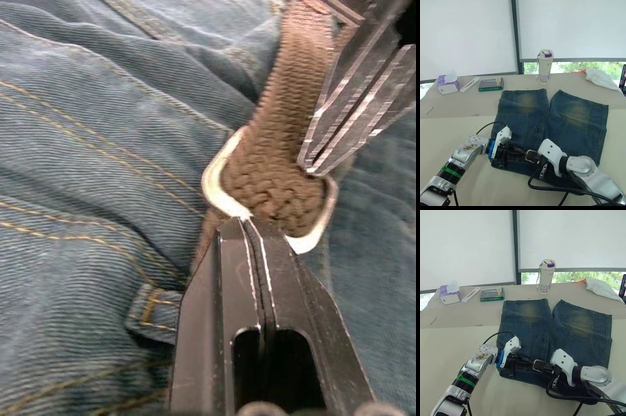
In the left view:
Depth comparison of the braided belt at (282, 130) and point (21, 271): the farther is the braided belt at (282, 130).
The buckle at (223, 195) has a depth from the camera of one hundred five millimetres.
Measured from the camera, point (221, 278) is sixty-five millimetres away.
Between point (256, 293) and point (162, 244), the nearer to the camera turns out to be point (256, 293).
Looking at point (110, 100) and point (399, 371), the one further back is point (110, 100).
